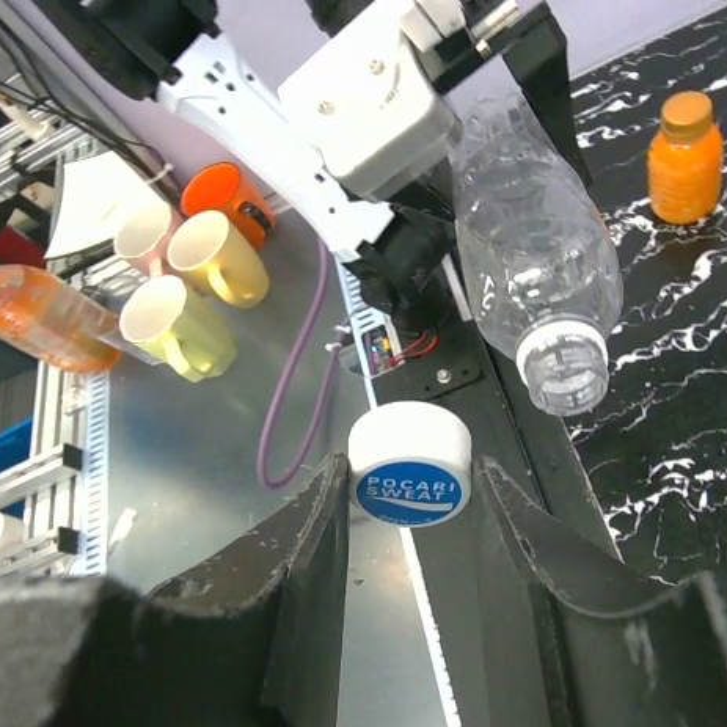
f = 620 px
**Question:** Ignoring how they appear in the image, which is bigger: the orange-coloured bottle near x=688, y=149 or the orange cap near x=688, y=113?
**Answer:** the orange-coloured bottle

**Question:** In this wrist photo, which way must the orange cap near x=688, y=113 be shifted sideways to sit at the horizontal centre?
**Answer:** left

